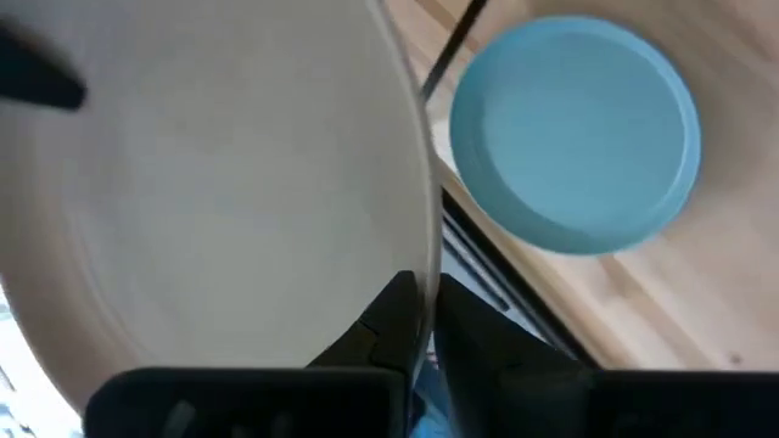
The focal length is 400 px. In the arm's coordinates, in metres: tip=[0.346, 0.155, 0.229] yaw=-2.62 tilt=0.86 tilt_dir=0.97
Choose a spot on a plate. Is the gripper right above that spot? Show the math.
Plate: pixel (575, 128)
Spot straight below the gripper: (683, 86)
Error right in the picture ≈ -0.057 m
Error up in the picture ≈ -0.049 m
Picture right, in the arm's axes = (cos(yaw), sin(yaw)) = (cos(-2.62), sin(-2.62)) = (-0.867, -0.498)
Picture up, in the arm's axes = (-sin(yaw), cos(yaw)) = (0.498, -0.867)
Move = error right · picture right + error up · picture up = -0.057 · (-0.867, -0.498) + (-0.049) · (0.498, -0.867) = (0.025, 0.071) m
New position = tip + move = (0.346, 0.155) + (0.025, 0.071) = (0.371, 0.226) m
Distance to move = √(0.025² + 0.071²) = 0.075 m
Lined up (within 0.02 m)? 0.075 ≥ 0.02, so no
